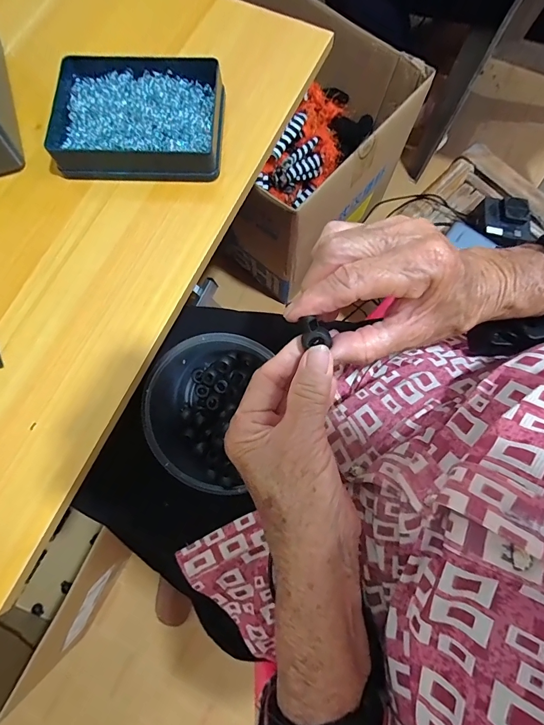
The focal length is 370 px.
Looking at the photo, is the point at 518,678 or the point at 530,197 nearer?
the point at 518,678

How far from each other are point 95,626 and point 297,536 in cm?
72.1

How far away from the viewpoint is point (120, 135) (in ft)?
1.11

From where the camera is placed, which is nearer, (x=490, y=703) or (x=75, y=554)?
(x=490, y=703)

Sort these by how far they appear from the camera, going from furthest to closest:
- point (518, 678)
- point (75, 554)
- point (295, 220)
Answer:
point (75, 554) > point (295, 220) > point (518, 678)

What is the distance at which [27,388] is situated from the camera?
0.29 metres

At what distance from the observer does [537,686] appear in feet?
0.49

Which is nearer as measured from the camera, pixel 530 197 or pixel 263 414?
pixel 263 414

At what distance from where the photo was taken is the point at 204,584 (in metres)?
0.32

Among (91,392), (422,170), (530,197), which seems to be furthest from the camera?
(422,170)

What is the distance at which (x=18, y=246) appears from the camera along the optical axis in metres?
0.34

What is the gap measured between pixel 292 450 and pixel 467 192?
0.67 metres

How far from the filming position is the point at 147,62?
0.34 metres

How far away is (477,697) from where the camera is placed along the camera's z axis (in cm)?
15.9

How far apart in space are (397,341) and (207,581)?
10.21 inches

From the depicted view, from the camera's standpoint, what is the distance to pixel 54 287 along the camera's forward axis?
31.4 centimetres

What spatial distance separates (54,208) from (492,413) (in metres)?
0.40

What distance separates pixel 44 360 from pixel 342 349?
0.24m

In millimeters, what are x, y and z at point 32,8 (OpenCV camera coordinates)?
(-289, -427, 445)

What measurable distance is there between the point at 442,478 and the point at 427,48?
45.42 inches

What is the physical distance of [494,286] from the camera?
23.3 centimetres

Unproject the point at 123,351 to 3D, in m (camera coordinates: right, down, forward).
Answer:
(-0.122, -0.009, 0.304)

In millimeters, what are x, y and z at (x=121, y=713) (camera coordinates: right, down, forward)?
(-262, 614, 643)
